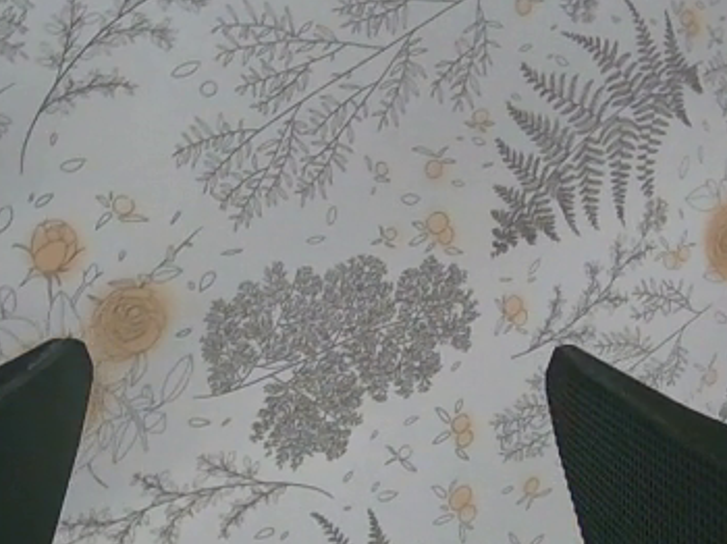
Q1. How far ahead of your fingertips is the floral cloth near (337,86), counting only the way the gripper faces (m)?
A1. 0.188 m

